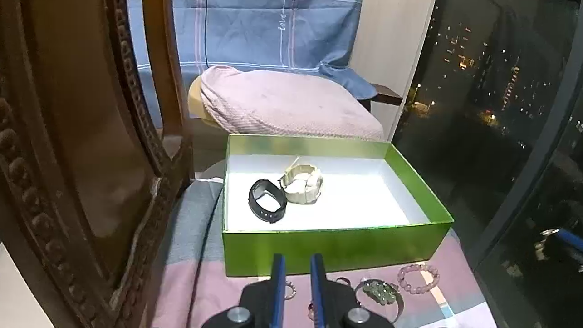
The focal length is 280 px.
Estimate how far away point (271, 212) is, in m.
0.360
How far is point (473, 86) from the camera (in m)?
0.847
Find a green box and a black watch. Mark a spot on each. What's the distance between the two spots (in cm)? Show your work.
Green box: pixel (372, 167), depth ~ 48.0 cm
Black watch: pixel (264, 186), depth ~ 39.4 cm
Difference in the image plane ~ 18.4 cm
Depth difference = 48.0 - 39.4 = 8.6 cm
Straight-line distance = sqrt(difference in the image plane**2 + depth difference**2) = sqrt(18.4**2 + 8.6**2) = 20.3 cm
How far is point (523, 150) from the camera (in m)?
0.643
